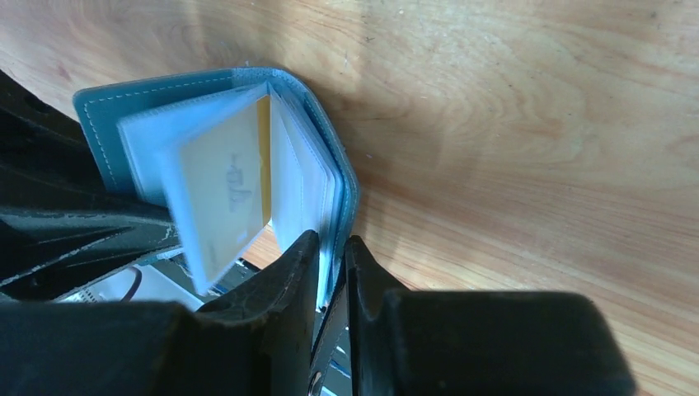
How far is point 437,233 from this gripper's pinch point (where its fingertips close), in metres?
0.049

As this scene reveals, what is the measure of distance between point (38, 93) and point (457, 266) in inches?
16.81

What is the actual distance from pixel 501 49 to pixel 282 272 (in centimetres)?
9.3

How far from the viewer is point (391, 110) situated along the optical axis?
139 millimetres

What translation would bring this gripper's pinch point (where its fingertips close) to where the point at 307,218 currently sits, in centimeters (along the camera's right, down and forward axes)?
(-1.2, -0.8, 1.3)

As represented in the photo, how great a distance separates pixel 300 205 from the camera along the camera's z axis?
0.165 meters

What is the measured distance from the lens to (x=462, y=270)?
164mm

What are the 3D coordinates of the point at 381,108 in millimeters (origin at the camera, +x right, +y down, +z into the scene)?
(14, -35, 142)

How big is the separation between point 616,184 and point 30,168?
21.8 centimetres

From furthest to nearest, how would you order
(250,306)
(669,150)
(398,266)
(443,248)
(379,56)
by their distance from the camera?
1. (398,266)
2. (443,248)
3. (379,56)
4. (669,150)
5. (250,306)

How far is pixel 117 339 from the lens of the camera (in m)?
0.032

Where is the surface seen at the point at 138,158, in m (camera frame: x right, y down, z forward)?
(-0.084, -0.015, 0.142)

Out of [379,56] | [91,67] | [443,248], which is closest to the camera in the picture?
[379,56]

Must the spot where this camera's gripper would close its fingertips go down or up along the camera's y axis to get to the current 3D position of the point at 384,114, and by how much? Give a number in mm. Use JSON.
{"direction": "up", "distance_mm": 51}

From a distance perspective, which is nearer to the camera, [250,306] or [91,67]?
[250,306]

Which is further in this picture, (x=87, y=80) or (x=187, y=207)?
(x=87, y=80)

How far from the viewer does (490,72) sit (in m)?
0.112

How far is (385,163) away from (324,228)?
3.9 centimetres

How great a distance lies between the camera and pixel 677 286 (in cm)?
11.5

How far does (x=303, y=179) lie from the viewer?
155 mm

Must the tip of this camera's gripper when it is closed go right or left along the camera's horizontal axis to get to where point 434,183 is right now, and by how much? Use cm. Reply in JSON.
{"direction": "right", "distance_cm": 4.3}

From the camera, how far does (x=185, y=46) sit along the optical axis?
0.188 metres

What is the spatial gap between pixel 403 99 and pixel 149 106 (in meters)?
0.101

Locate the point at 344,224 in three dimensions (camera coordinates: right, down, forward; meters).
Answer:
(-0.001, 0.011, 0.140)

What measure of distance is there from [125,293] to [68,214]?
14.83 inches

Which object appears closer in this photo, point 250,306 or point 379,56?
point 250,306

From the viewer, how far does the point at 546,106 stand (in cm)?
10.8
